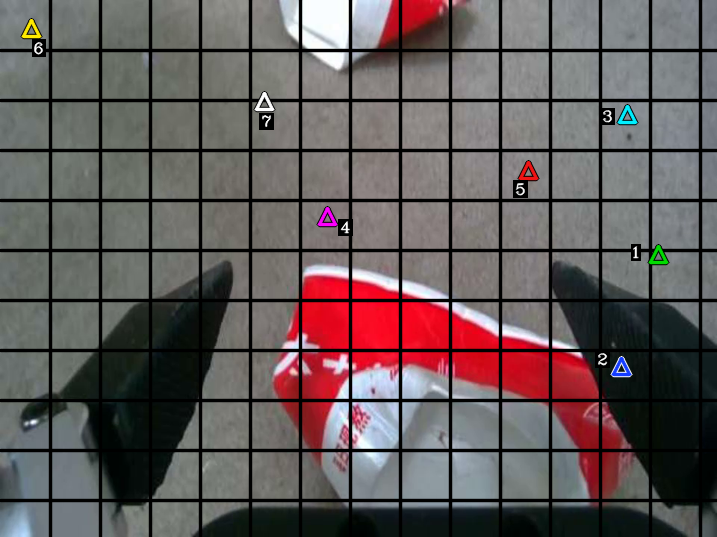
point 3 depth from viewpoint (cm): 26.6
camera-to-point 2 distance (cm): 9.0
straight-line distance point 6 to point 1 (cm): 45.1
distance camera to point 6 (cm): 26.5
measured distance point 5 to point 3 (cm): 9.0
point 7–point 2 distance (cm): 24.0
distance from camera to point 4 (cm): 23.2
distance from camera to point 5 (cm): 24.9
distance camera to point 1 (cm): 23.3
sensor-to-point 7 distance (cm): 25.9
